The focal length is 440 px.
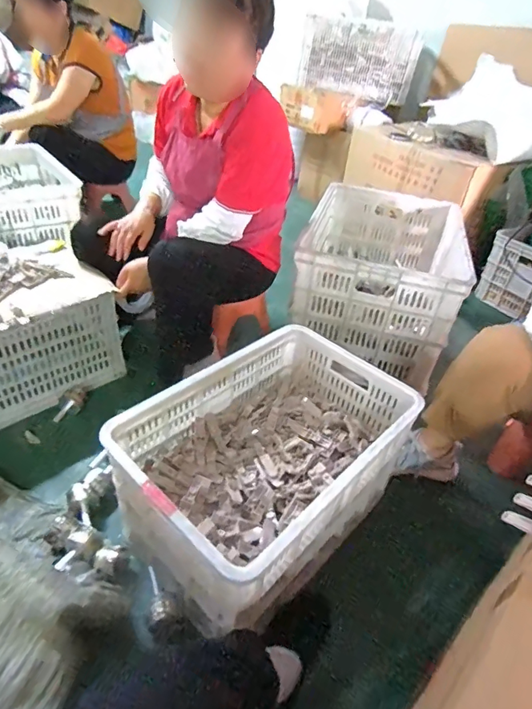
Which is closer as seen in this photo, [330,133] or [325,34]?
[325,34]

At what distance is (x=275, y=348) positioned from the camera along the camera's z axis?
1029 mm

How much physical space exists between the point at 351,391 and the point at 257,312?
1.686ft

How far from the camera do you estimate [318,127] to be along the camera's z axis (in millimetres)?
2515

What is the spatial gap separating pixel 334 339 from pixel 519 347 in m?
0.597

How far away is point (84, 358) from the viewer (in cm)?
117.8

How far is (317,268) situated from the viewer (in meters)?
1.206

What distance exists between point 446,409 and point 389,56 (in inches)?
89.05

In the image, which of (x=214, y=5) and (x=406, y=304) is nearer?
(x=214, y=5)

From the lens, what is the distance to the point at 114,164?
2200 mm

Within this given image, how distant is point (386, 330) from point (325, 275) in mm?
250

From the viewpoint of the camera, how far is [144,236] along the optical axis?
1.212 m

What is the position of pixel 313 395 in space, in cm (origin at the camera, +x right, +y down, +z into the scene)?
(11.9, 10.5, 110.2)

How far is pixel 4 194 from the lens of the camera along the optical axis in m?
1.367

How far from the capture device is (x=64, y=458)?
122.6 centimetres

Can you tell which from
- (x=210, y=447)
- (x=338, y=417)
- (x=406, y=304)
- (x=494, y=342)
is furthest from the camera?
(x=406, y=304)

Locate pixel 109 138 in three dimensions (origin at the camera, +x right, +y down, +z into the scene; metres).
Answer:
(-0.756, -1.046, 2.106)

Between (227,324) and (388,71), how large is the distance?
1.975 m

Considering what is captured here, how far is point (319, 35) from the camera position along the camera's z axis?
7.477ft

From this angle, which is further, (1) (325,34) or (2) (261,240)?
(1) (325,34)

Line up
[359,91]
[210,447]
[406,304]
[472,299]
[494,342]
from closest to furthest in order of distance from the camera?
[494,342] < [210,447] < [406,304] < [472,299] < [359,91]

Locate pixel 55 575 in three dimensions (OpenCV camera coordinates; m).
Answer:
(-0.351, 0.369, 0.725)

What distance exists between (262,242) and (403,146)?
1.199 metres
